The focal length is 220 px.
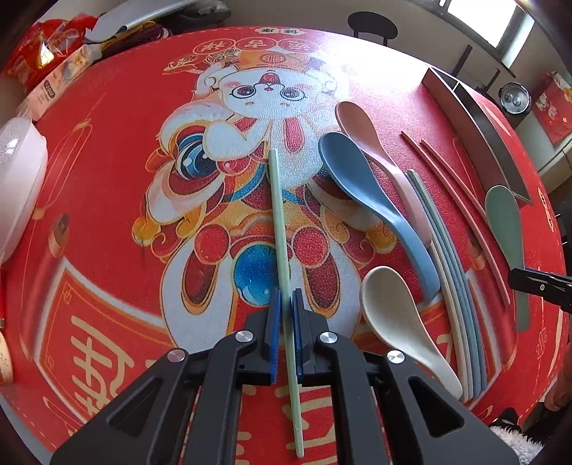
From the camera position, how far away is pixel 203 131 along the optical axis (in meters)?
0.17

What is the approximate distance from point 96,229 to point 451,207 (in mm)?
320

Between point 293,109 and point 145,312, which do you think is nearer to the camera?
point 145,312

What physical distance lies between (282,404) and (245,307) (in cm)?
6.7

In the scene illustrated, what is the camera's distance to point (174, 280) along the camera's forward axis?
0.13m

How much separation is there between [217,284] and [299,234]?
2.44 inches

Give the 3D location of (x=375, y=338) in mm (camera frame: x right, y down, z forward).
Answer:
(59, 65, 124)

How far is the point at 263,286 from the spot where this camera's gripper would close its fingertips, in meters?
0.01

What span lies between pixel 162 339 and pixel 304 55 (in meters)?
0.38

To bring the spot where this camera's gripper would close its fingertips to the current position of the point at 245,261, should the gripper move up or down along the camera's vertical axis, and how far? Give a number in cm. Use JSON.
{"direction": "up", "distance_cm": 2.0}

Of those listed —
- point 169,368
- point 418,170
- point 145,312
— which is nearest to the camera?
point 169,368

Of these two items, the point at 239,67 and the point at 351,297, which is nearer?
the point at 351,297

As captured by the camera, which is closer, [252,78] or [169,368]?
[169,368]

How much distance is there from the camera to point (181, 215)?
14.4cm

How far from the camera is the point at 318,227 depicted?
14.8 cm

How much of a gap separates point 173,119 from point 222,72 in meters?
0.10

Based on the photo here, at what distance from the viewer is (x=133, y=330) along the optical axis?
11.3 cm

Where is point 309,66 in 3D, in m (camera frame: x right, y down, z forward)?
(0.035, -0.233, 0.232)

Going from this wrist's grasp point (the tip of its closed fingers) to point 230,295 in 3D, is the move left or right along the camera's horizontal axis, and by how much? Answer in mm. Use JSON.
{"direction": "left", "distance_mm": 33}

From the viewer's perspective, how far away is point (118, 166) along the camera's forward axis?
0.15 m

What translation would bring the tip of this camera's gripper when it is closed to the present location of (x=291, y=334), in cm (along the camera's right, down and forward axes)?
(0.4, 2.2, -1.0)

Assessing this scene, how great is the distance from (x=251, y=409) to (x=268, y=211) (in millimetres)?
131

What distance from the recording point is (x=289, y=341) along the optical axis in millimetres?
119

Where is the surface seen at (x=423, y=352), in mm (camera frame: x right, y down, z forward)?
(91, 75, 108)

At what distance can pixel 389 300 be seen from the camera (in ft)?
0.39

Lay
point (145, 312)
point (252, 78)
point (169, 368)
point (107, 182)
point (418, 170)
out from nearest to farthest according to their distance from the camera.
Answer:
point (169, 368) → point (145, 312) → point (107, 182) → point (418, 170) → point (252, 78)

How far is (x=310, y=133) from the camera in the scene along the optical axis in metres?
0.18
